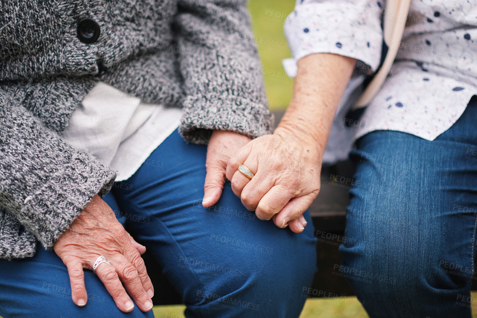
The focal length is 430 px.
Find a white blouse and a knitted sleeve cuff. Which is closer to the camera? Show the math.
White blouse: at (120, 128), depth ≈ 62.7 cm
Knitted sleeve cuff: at (65, 197), depth ≈ 52.0 cm
Depths: 52.0 < 62.7
Closer: knitted sleeve cuff
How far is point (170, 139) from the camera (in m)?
0.674
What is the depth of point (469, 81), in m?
0.662
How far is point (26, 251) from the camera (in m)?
0.526
